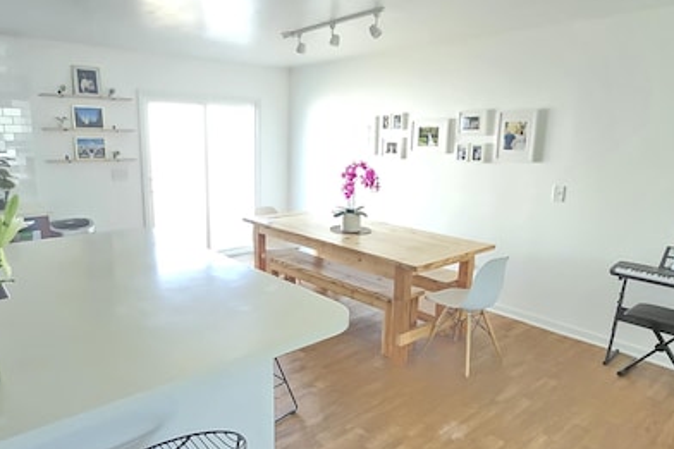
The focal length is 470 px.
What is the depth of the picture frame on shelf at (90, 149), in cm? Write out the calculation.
Edge pixels: (74, 148), (106, 148)
Real size ≈ 30.8 cm
Size in the image = 106 - 74 = 32 px
Depth = focal length * real size / size in the image = 470 * 30.8 / 32 = 452.4 cm
